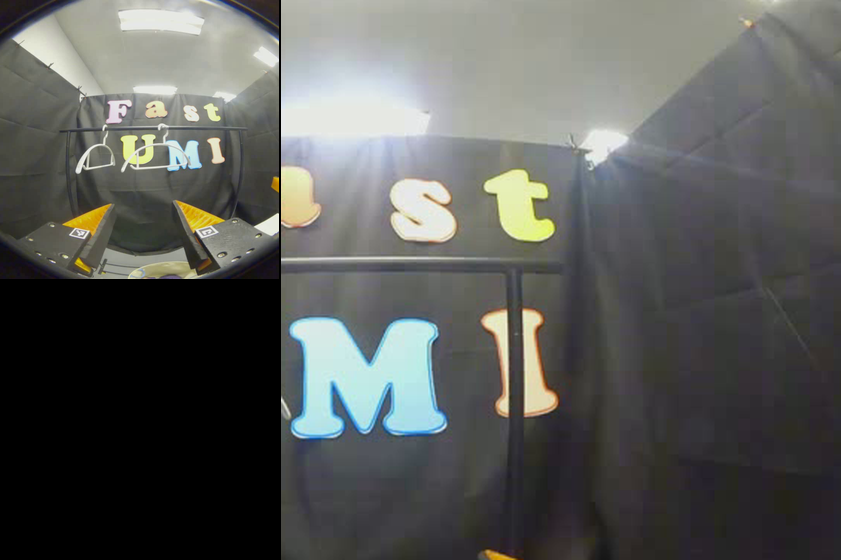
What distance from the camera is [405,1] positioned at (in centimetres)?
189.3

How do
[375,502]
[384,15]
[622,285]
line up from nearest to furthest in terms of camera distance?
[375,502], [622,285], [384,15]

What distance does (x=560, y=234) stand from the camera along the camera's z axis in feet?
4.461

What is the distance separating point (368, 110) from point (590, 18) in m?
1.523

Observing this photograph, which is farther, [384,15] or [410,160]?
[384,15]

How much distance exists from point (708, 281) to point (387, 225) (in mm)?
800

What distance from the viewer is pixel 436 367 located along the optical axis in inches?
40.65

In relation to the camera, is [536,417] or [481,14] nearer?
[536,417]

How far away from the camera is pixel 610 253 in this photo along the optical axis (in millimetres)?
1280

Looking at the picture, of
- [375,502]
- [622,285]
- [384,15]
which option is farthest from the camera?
[384,15]

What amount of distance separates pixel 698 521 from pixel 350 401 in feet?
2.523

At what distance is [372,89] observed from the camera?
2500 millimetres

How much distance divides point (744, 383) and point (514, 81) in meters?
2.462

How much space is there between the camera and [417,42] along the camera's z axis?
220.8 cm

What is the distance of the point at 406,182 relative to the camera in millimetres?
1271

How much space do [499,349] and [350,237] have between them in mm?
492

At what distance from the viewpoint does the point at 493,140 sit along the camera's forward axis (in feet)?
4.784

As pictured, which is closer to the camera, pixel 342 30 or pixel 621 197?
pixel 621 197

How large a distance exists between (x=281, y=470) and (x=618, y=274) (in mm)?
947

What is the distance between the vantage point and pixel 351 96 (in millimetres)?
2502

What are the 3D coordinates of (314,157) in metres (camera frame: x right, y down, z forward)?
(-0.668, -0.427, 1.208)

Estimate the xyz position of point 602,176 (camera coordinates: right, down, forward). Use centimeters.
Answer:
(13.9, -33.9, 138.9)

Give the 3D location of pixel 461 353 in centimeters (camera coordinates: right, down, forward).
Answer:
(-22.7, 19.3, 107.5)
